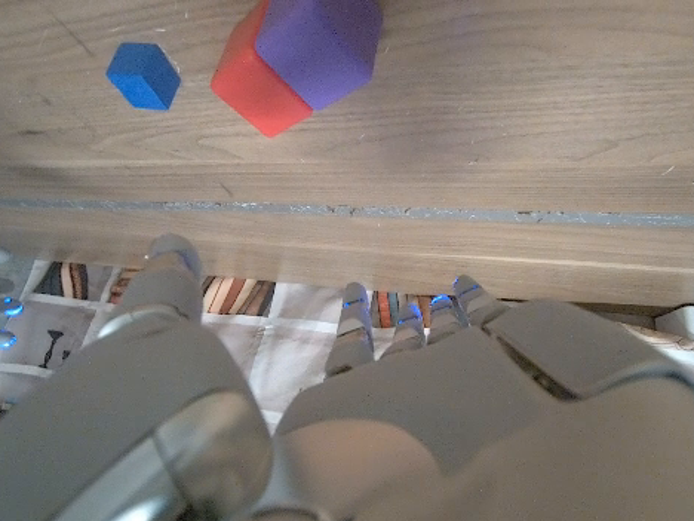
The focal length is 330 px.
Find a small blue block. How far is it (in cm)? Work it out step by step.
Location: (144, 77)
Opposite edges: (130, 104), (159, 46)
Apparent size = √((159 - 130)² + (104 - 46)²) = 65 px
Physical size ≈ 3.9 cm
Distance = focal length × physical size / apparent size = 330 × 3.9 / 65 = 19.8 cm
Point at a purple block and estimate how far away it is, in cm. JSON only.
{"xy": [318, 36], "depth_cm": 13.7}
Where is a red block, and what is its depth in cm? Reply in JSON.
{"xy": [261, 91], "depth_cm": 16.4}
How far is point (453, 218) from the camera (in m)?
0.34
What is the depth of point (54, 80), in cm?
25.0
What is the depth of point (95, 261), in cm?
71.8
